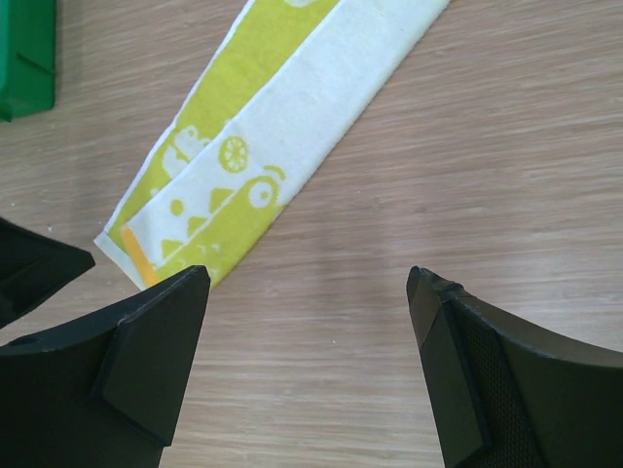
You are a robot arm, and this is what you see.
1. Please tell me the depth of pixel [493, 276] as seen from the camera.
27.2 cm
2. What's the distance between pixel [493, 276] and pixel [570, 84]?
14.8 cm
3. For pixel [570, 84] and pixel [97, 39], whose distance to the camera is larger?
pixel [97, 39]
